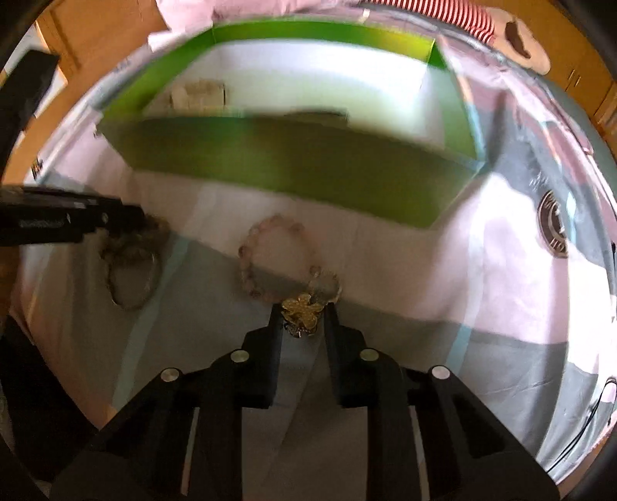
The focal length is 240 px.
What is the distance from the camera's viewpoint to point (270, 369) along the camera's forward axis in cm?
7.4

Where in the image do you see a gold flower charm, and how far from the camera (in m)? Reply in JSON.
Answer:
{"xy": [303, 312], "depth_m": 0.121}

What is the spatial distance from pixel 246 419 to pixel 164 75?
0.313 metres

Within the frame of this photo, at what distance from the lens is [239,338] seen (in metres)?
0.132

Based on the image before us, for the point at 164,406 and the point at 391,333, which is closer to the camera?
the point at 164,406

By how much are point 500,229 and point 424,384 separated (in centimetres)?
15.8

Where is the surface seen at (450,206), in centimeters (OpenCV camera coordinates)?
(11.0, -3.3, 15.3)

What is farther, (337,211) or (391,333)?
(337,211)

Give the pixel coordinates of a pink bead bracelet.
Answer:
[269, 262]

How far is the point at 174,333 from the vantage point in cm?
13.3

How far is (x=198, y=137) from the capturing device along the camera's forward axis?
0.122 meters

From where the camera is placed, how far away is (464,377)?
0.375ft

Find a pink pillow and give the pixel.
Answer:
[231, 12]

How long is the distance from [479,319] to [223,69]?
0.390 meters

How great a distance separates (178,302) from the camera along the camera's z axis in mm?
140

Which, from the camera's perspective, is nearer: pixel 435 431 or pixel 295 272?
pixel 435 431

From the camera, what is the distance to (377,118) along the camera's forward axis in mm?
191

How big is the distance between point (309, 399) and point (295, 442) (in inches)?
1.20

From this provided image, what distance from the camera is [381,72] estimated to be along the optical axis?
0.687 ft

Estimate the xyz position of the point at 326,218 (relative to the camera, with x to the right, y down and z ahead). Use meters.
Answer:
(0.014, -0.022, 0.156)
